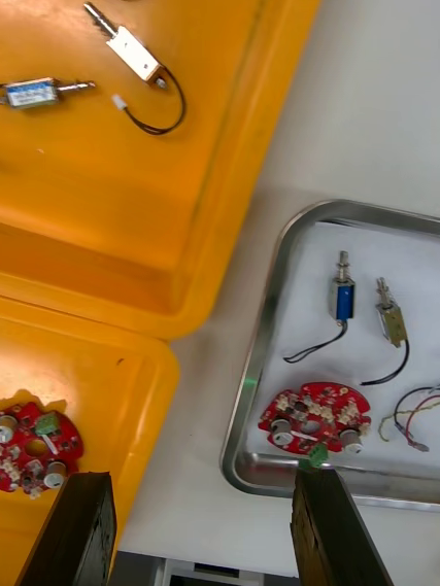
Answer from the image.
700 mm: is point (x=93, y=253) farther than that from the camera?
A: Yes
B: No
B
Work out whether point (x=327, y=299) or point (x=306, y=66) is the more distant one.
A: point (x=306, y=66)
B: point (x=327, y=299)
B
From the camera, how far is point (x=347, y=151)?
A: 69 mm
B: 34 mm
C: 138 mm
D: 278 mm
D
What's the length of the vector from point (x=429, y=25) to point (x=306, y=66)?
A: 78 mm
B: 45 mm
A
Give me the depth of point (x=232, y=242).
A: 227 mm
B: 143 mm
A
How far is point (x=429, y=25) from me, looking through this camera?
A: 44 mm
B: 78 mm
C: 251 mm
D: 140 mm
C
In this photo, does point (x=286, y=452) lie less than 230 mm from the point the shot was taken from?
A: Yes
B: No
B
